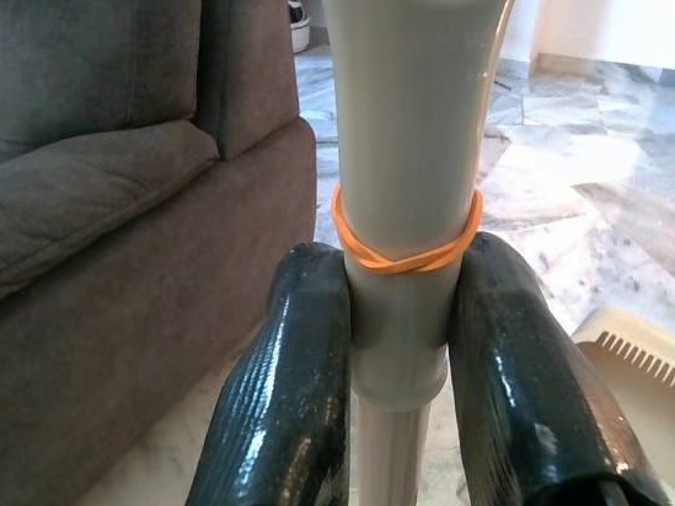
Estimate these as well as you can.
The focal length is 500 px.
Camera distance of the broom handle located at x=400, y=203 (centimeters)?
I'd estimate 6.8 cm.

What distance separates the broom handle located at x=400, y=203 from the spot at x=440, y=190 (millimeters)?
roughly 6 mm

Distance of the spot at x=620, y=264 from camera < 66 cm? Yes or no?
No.

